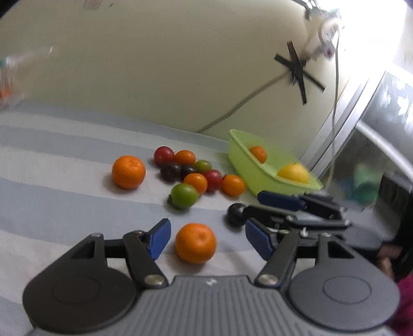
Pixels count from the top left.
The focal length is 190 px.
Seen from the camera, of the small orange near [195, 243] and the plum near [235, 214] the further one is the plum.
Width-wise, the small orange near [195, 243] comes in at 0.036 m.
